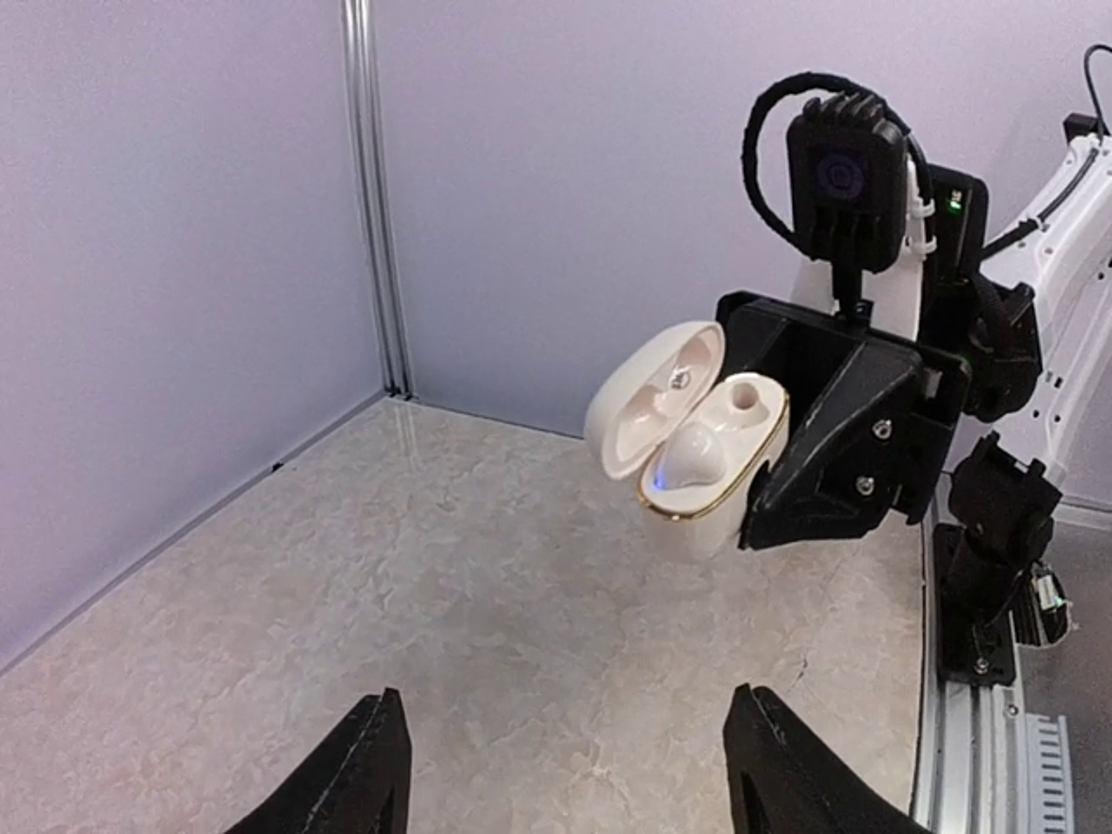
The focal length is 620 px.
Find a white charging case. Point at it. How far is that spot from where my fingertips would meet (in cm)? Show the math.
Where the fingertips would meet: pixel (565, 721), depth ≈ 9.4 cm
White charging case: pixel (692, 438), depth ≈ 14.0 cm
Ahead = object depth − fingertip depth = 14.0 − 9.4 = 4.6 cm
Right of the fingertips ≈ 3.0 cm
Down from the fingertips ≈ -4.6 cm
Straight-line distance = √(ahead² + right² + down²) = √(4.6² + 3.0² + (-4.6)²) = 7.2 cm
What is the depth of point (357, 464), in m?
0.695
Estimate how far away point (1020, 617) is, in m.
0.415
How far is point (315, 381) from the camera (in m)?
0.783
